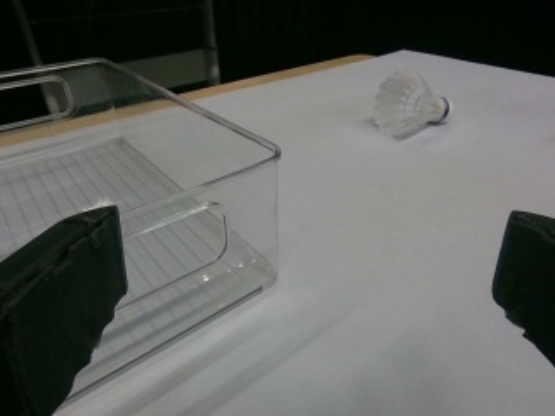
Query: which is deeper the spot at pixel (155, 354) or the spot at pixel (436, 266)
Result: The spot at pixel (436, 266).
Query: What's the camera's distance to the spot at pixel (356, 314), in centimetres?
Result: ~19 centimetres.
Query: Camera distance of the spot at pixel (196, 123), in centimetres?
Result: ~22 centimetres.
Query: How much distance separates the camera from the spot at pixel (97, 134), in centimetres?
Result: ~37 centimetres.
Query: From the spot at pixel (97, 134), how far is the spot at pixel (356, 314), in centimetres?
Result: ~31 centimetres.
